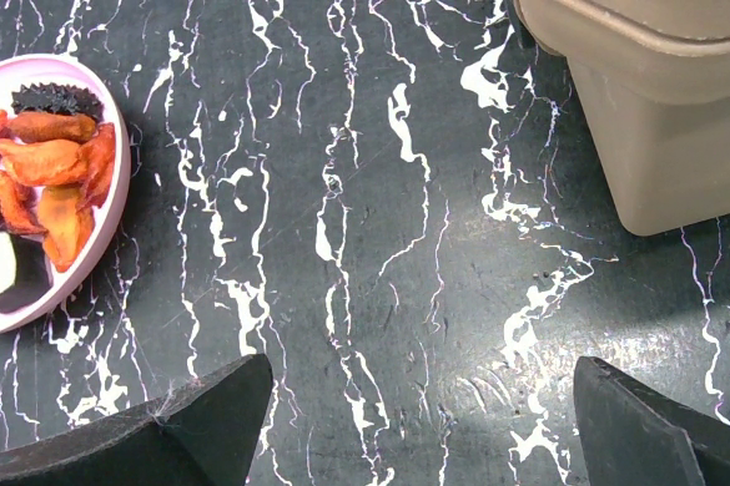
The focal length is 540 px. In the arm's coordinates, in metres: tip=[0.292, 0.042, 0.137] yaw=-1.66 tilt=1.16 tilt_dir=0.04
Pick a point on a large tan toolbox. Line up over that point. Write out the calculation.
Large tan toolbox: at (691, 100)
Spot straight below the gripper: (496, 405)
Error right in the image ≈ 0.071 m
Error up in the image ≈ 0.049 m
Image right, in the arm's axes = (cos(yaw), sin(yaw)) = (cos(-1.66), sin(-1.66)) = (-0.089, -0.996)
Image up, in the arm's axes = (-sin(yaw), cos(yaw)) = (0.996, -0.089)
Move = error right × image right + error up × image up = 0.071 × (-0.089, -0.996) + 0.049 × (0.996, -0.089) = (0.042, -0.075) m
Goal = tip + move = (0.292, 0.042) + (0.042, -0.075) = (0.334, -0.033) m
Distance to move = √(0.042² + (-0.075)²) = 0.086 m
Lined up before moving (within 0.02 m)? 0.086 ≥ 0.02, so no
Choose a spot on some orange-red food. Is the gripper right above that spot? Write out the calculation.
Orange-red food: at (49, 162)
Spot straight below the gripper: (496, 405)
Error right in the image ≈ -0.273 m
Error up in the image ≈ 0.156 m
Image right, in the arm's axes = (cos(yaw), sin(yaw)) = (cos(-1.66), sin(-1.66)) = (-0.089, -0.996)
Image up, in the arm's axes = (-sin(yaw), cos(yaw)) = (0.996, -0.089)
Move = error right × image right + error up × image up = -0.273 × (-0.089, -0.996) + 0.156 × (0.996, -0.089) = (0.180, 0.258) m
Goal = tip + move = (0.292, 0.042) + (0.180, 0.258) = (0.472, 0.300) m
Distance to move = √(0.180² + 0.258²) = 0.315 m
Lined up (within 0.02 m)? 0.315 ≥ 0.02, so no
